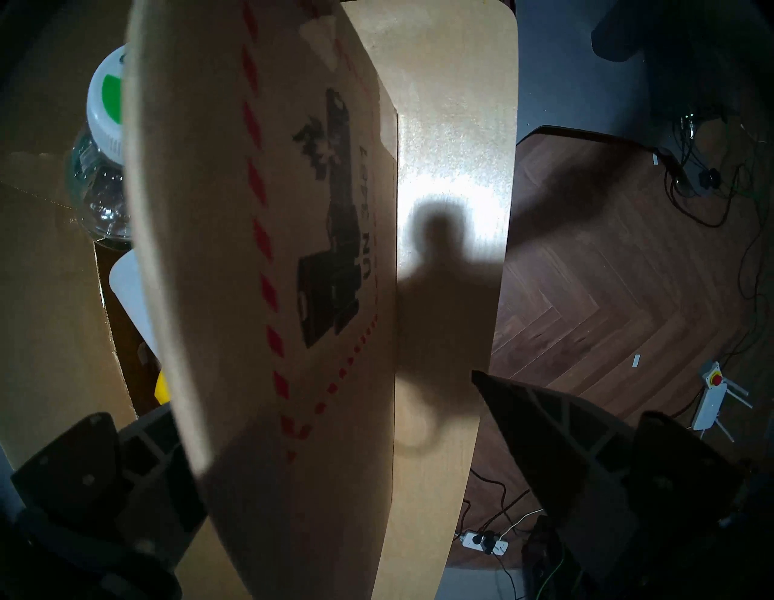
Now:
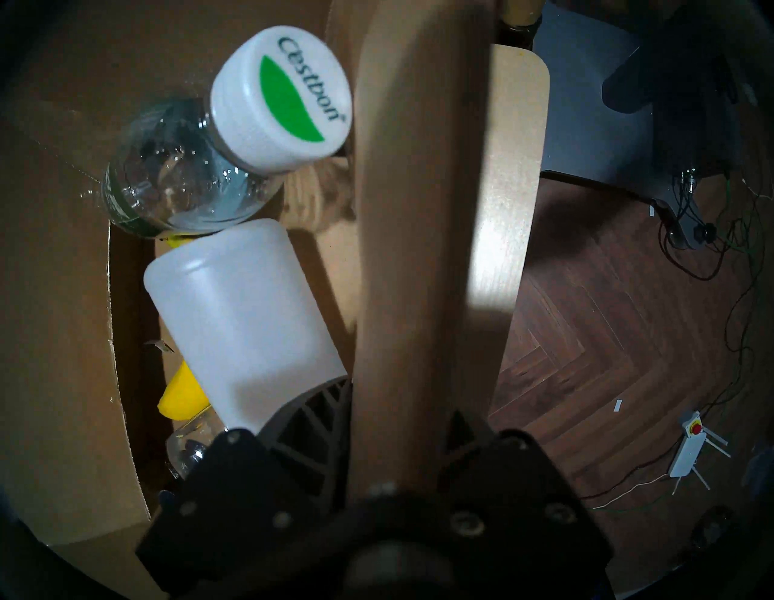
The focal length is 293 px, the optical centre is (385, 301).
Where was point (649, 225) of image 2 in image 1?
[655, 175]
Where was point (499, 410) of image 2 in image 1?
[516, 373]
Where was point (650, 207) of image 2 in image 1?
[653, 156]
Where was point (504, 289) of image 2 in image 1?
[492, 242]
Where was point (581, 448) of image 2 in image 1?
[601, 406]
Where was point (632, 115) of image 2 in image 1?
[625, 64]
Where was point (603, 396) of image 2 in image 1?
[620, 352]
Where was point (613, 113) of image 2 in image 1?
[606, 63]
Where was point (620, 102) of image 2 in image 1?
[611, 51]
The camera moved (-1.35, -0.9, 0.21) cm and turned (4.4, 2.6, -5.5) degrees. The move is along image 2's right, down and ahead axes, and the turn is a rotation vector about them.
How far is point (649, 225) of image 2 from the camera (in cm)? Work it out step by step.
Match in image 1: (655, 175)
Lens distortion: too large to triangulate
Estimated depth: about 82.3 cm
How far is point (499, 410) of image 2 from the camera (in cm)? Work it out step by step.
Match in image 1: (516, 373)
Lens distortion: small
Corrected for the turn = (516, 373) rotated by (-4.4, -2.6, 5.5) degrees = (495, 408)
Parallax in x = 495 - 499 = -4 px, too small to triangulate
Estimated depth: about 99.7 cm
